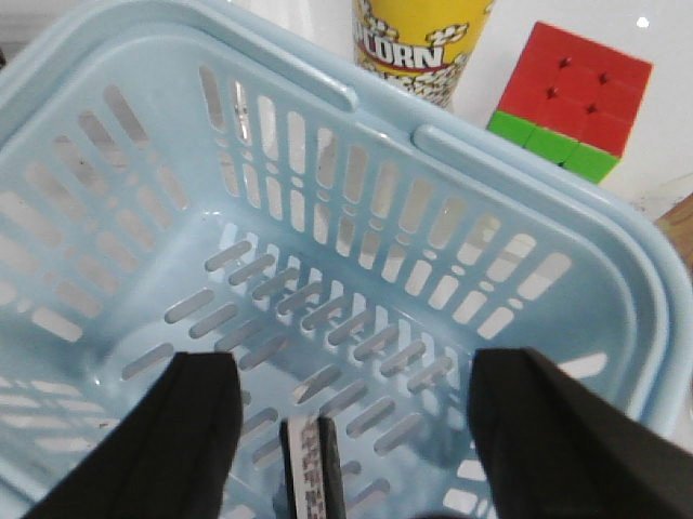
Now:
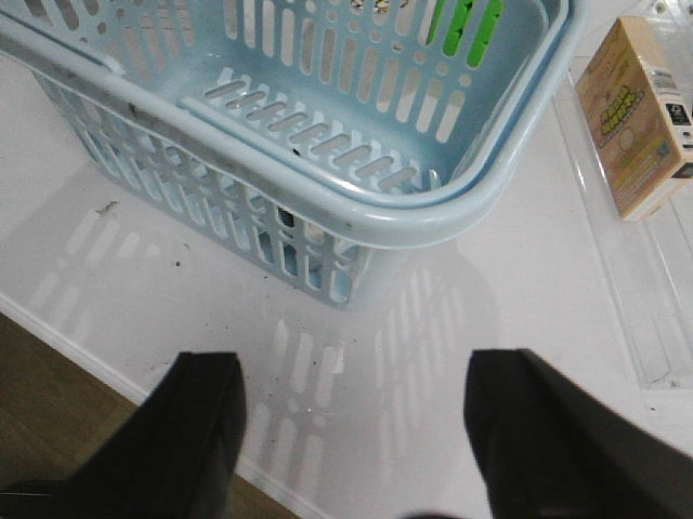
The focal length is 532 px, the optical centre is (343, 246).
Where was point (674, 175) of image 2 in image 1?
out of view
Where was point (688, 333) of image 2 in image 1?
out of view
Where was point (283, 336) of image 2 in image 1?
out of view
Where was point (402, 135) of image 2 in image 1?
[436, 318]
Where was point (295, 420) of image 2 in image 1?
out of view
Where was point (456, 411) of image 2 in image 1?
out of view
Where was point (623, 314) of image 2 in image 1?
out of view
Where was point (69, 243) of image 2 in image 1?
hidden
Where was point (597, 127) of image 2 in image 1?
hidden
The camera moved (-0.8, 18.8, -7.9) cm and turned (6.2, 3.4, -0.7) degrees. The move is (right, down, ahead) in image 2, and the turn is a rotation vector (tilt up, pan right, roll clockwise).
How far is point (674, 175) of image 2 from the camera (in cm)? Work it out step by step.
In image 1: out of view, so can't triangulate
Estimated depth: about 39.2 cm
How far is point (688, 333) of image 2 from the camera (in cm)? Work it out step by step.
In image 1: out of view, so can't triangulate
Estimated depth: about 41.0 cm
